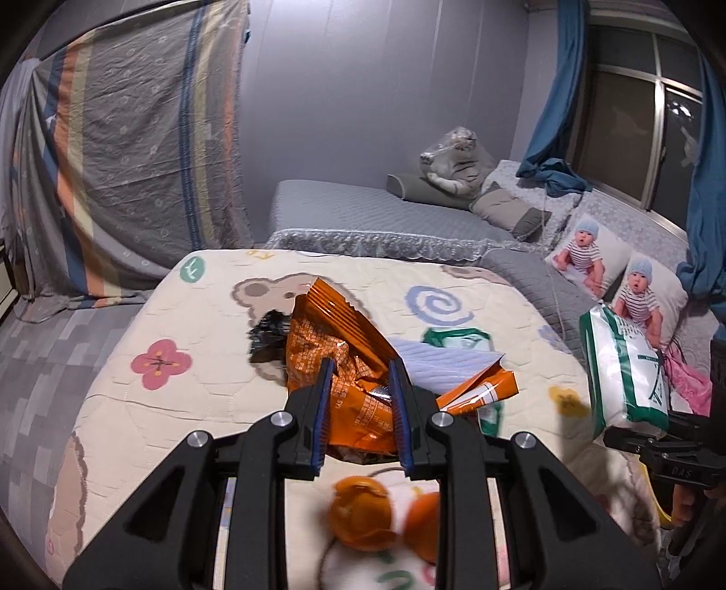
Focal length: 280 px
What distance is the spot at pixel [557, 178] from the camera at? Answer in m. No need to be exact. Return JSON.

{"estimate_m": 1.35}

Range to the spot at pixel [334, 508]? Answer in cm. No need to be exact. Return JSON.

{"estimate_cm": 17}

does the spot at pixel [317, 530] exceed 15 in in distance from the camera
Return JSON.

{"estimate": false}

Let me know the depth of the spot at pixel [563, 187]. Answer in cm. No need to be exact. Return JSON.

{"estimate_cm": 134}

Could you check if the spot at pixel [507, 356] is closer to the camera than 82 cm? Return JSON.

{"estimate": true}

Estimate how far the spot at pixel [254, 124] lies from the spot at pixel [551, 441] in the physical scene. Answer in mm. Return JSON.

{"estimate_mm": 1953}

